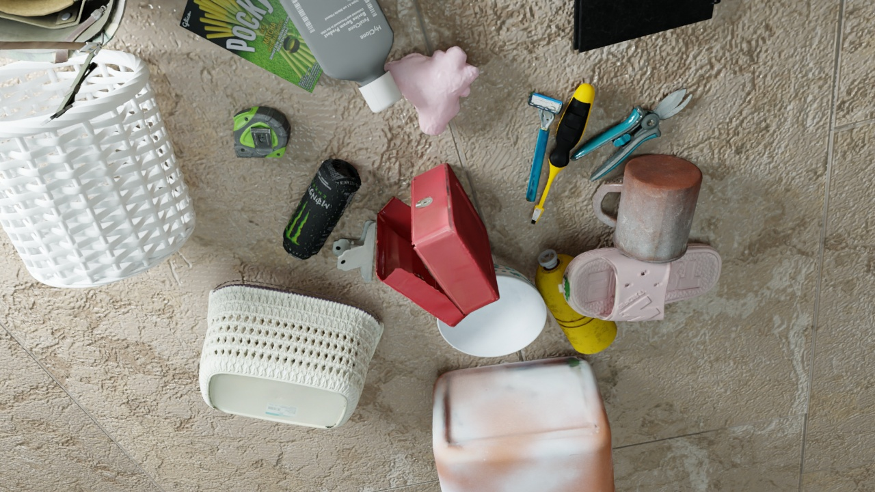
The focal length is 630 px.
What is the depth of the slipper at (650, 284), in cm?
80.4
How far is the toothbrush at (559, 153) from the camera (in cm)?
75.5
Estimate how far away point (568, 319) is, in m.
0.82
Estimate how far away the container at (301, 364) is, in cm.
86.8
